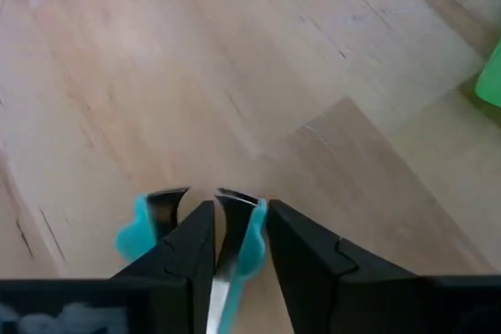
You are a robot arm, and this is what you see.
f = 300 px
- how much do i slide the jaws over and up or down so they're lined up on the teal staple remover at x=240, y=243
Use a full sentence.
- You point straight at the teal staple remover at x=240, y=243 after moving 0.1 in to the left and 0.2 in down.
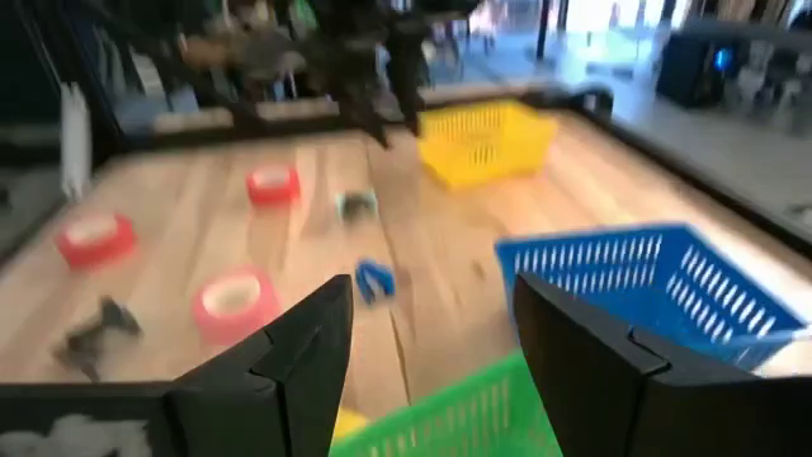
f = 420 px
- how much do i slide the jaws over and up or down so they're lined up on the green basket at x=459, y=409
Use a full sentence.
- You point straight at the green basket at x=459, y=409 after moving 0.6 in to the right and 3.8 in down.
